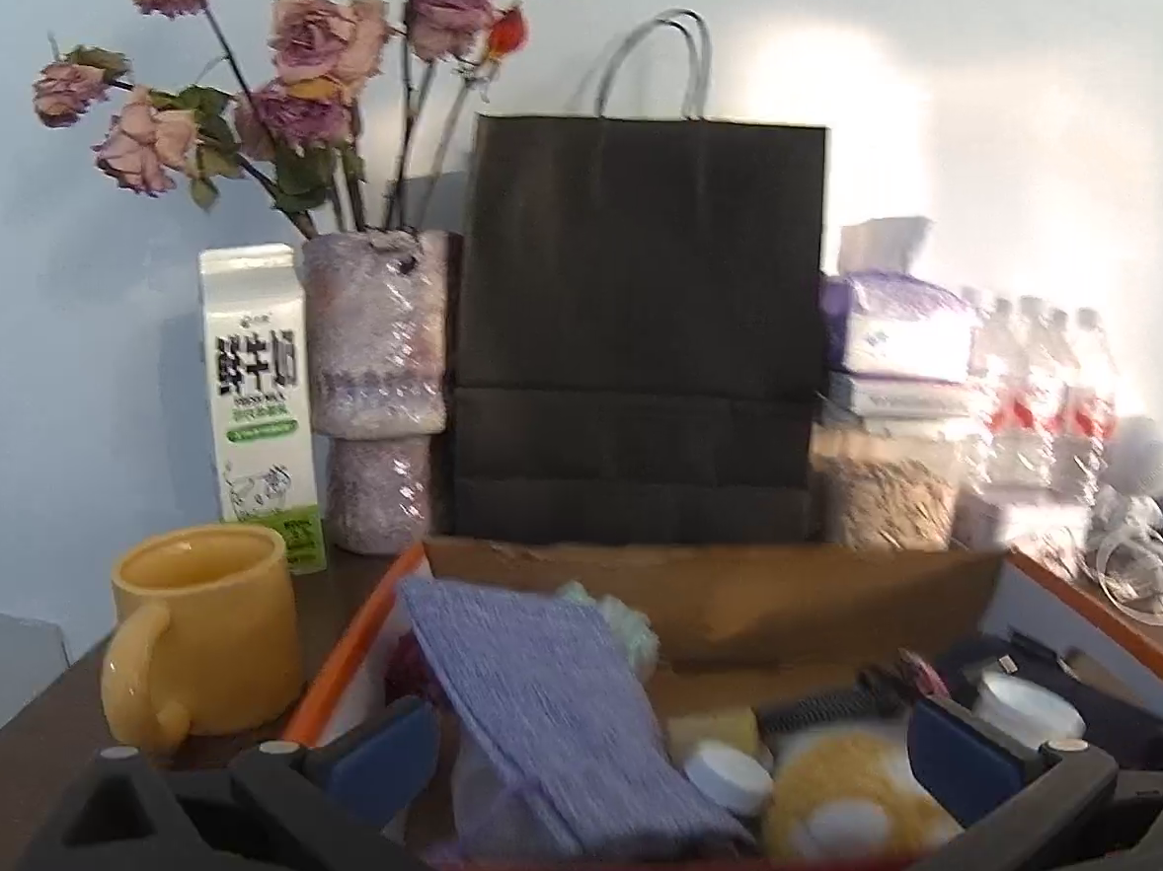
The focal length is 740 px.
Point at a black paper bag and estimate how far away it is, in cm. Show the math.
Location: (641, 337)
Edges: (454, 328), (825, 336)
Apparent size = √((825 - 454)² + (336 - 328)²) = 371 px
Actual size ≈ 26.2 cm
Distance from the camera = focal length × actual size / apparent size = 740 × 26.2 / 371 = 52.3 cm
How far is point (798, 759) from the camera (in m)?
0.23
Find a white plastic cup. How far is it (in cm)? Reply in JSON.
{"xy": [1026, 707], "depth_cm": 23.9}
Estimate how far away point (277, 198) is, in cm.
43.5
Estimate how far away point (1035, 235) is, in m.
0.60
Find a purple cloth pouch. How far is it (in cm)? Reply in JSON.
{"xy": [562, 702], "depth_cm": 23.2}
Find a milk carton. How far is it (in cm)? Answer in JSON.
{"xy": [261, 397], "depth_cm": 44.0}
